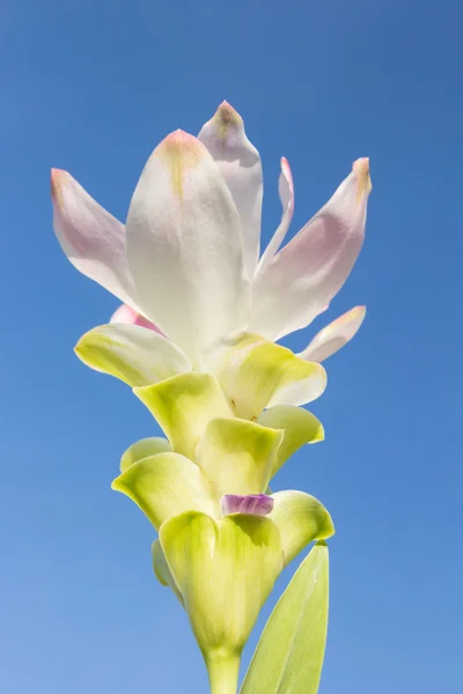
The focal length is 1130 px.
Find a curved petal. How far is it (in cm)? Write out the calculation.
Position in the image: (186, 246)
Opposite edges: (173, 133), (198, 364)
Span in pixels = √((198 − 173)² + (364 − 133)²) = 232 px
True span ≈ 5.0 cm
Depth = focal length × true span / span in pixels = 1130 × 5.0 / 232 = 24.4 cm
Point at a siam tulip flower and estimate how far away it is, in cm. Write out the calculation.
Position in the image: (214, 271)
Opposite edges: (54, 208), (358, 326)
Span in pixels = √((358 − 54)² + (326 − 208)²) = 326 px
True span ≈ 7.2 cm
Depth = focal length × true span / span in pixels = 1130 × 7.2 / 326 = 25.0 cm
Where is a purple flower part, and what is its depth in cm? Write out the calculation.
Position in the image: (247, 504)
Opposite edges: (220, 503), (272, 504)
Span in pixels = √((272 − 220)² + (504 − 503)²) = 52 px
True span ≈ 1.1 cm
Depth = focal length × true span / span in pixels = 1130 × 1.1 / 52 = 23.9 cm
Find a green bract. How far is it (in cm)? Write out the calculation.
Position in the image: (222, 574)
Opposite edges: (218, 519), (229, 654)
Span in pixels = √((229 − 218)² + (654 − 519)²) = 135 px
True span ≈ 2.7 cm
Depth = focal length × true span / span in pixels = 1130 × 2.7 / 135 = 22.6 cm
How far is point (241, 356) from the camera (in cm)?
24.3
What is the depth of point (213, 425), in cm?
23.7
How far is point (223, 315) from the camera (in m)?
0.25
